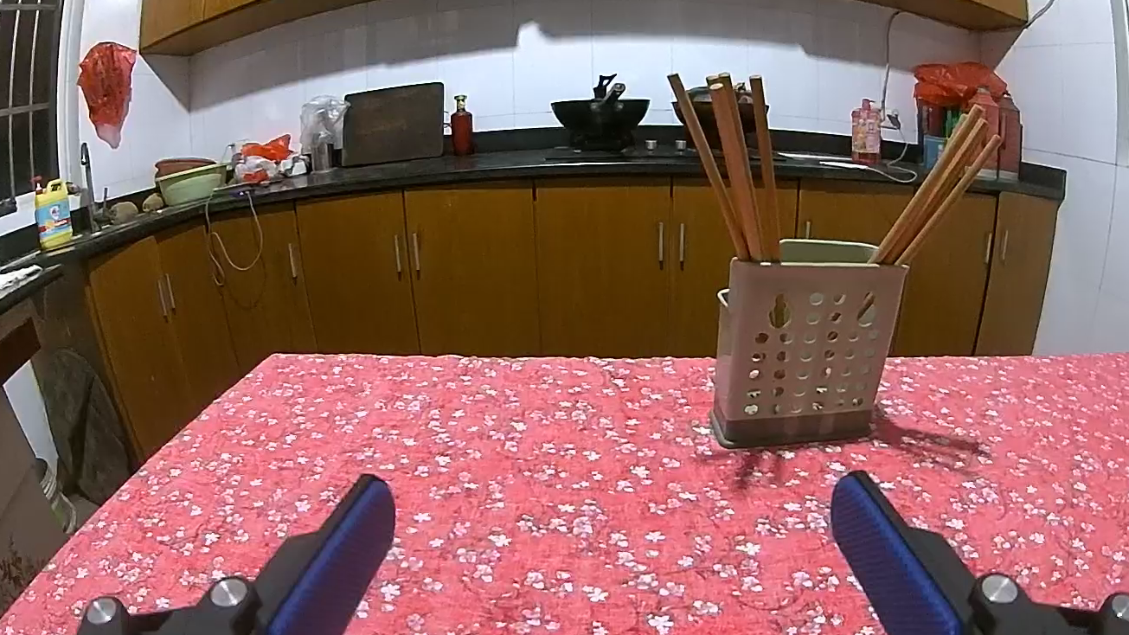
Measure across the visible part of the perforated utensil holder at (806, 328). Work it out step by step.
Physical span: about 15.7 cm
Edges: (803, 442), (815, 240)
Span in pixels = sqrt((815 - 803)^2 + (442 - 240)^2) = 202 px
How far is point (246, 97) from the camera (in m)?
1.748
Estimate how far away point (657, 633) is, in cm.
23.2
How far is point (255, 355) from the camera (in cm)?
156.2
